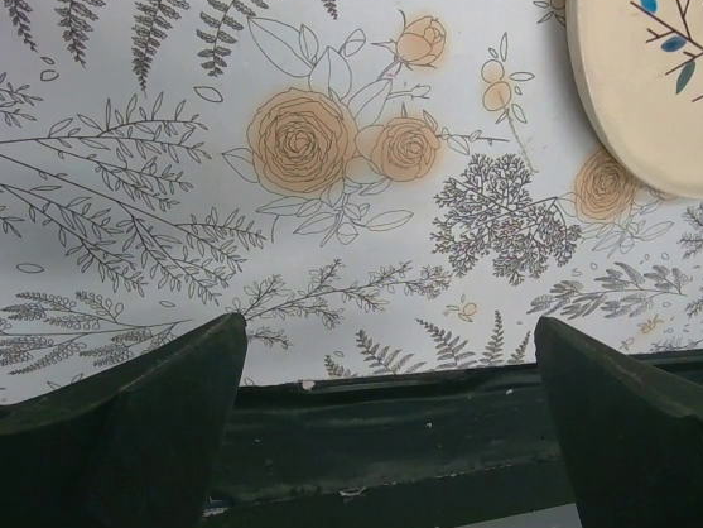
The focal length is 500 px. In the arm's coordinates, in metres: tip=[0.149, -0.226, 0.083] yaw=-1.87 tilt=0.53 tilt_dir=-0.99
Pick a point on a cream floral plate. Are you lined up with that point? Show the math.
Cream floral plate: at (688, 49)
Going straight down, the gripper lands at: (333, 239)
Error right in the picture ≈ 0.151 m
Error up in the picture ≈ 0.072 m
Picture right, in the arm's axes = (cos(yaw), sin(yaw)) = (cos(-1.87), sin(-1.87)) = (-0.295, -0.956)
Picture up, in the arm's axes = (-sin(yaw), cos(yaw)) = (0.956, -0.295)
Move = error right * picture right + error up * picture up = 0.151 * (-0.295, -0.956) + 0.072 * (0.956, -0.295) = (0.024, -0.166) m
New position = tip + move = (0.149, -0.226) + (0.024, -0.166) = (0.173, -0.392) m
Length of the move = sqrt(0.024^2 + (-0.166)^2) = 0.168 m
Lined up (within 0.02 m)? 0.168 >= 0.02, so no
